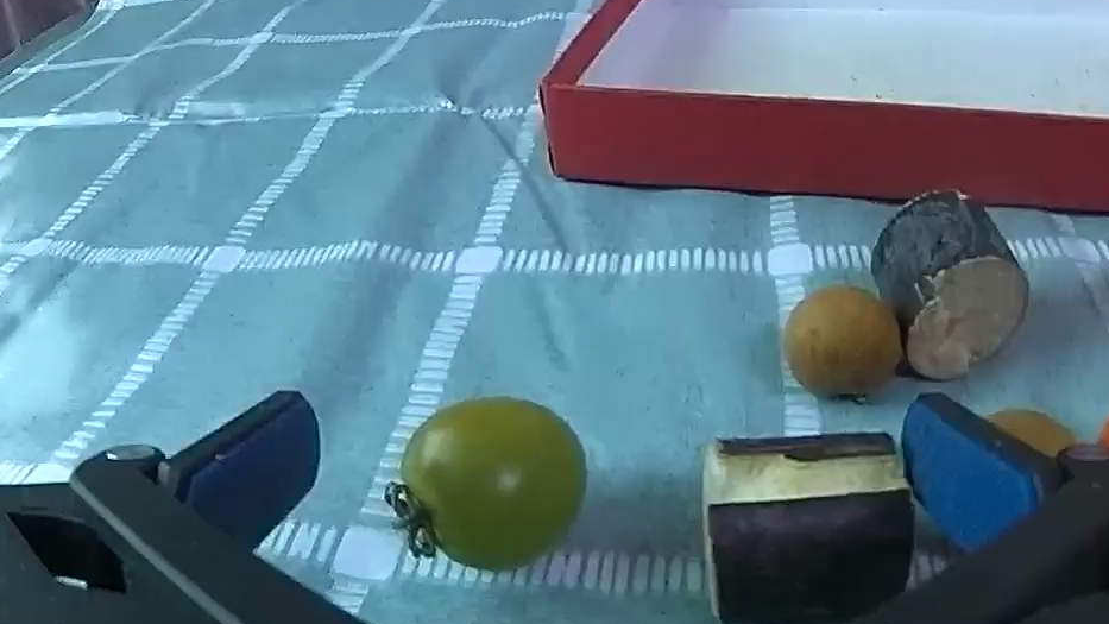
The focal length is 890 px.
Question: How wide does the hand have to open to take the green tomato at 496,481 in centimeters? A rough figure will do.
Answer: 4 centimetres

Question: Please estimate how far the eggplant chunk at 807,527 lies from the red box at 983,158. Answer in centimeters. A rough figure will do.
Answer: 16 centimetres

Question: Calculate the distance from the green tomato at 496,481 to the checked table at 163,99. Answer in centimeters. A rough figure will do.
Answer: 33 centimetres

